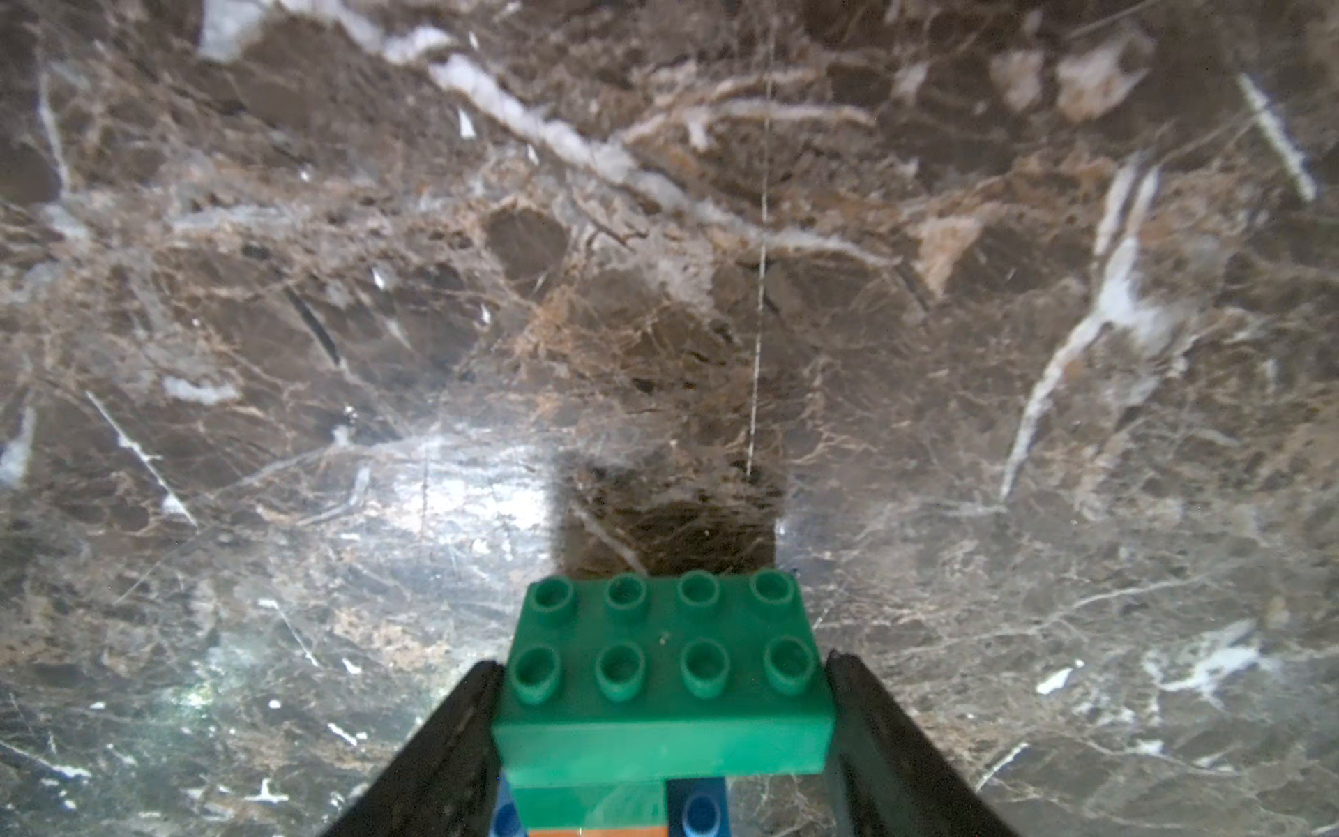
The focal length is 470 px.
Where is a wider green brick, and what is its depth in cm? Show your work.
Pixel: (704, 695)
Edge pixels: (507, 684), (822, 671)
Apparent size = √((822 - 507)² + (684 - 671)²) = 315 px
Actual size ≈ 5.9 cm
Depth = focal length · actual size / apparent size = 470 · 5.9 / 315 = 8.8 cm
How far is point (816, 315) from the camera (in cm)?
10.1
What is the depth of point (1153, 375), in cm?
10.8
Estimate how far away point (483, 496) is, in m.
0.116
